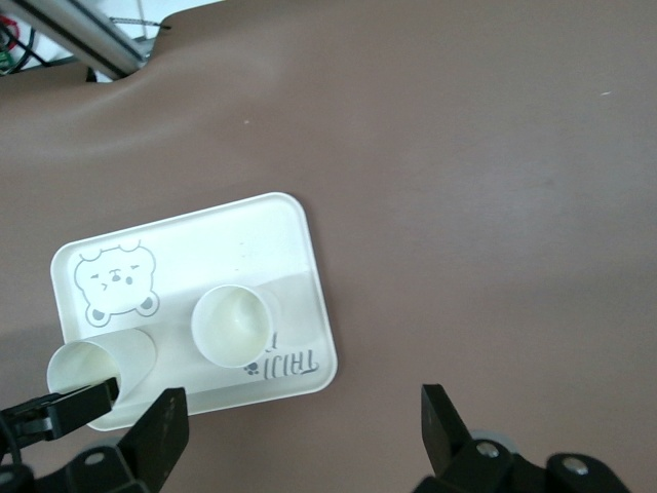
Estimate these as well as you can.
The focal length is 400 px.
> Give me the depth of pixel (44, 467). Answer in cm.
Roughly 47.3 cm.
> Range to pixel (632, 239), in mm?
404 mm, roughly.
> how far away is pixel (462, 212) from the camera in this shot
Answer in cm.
Estimated at 42.3 cm.
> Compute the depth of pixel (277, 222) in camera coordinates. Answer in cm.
44.1 cm, roughly.
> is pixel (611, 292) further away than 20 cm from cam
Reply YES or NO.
YES
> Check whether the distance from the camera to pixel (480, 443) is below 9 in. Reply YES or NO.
YES
